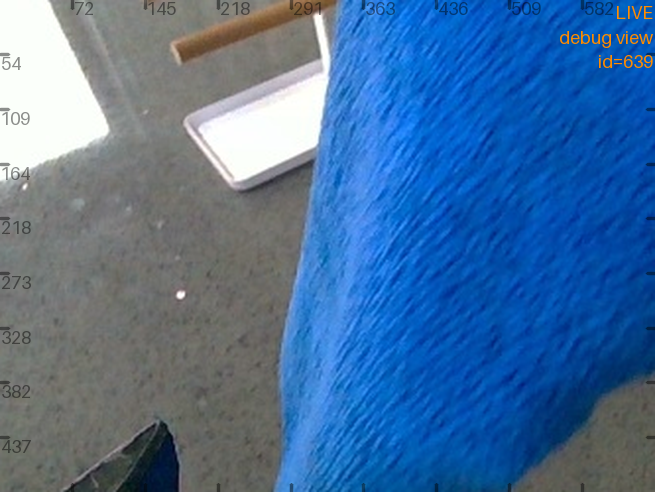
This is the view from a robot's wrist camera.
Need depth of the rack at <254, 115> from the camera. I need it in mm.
approximately 670 millimetres
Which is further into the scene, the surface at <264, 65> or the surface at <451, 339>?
the surface at <264, 65>
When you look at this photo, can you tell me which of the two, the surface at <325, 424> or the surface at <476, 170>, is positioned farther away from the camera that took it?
the surface at <325, 424>
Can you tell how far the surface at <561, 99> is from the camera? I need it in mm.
approximately 77 millimetres
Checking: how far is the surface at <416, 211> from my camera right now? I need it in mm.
approximately 86 millimetres
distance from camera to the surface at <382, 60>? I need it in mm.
approximately 95 millimetres
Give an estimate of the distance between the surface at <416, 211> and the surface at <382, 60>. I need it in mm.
approximately 21 millimetres
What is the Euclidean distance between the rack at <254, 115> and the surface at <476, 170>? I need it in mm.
approximately 602 millimetres
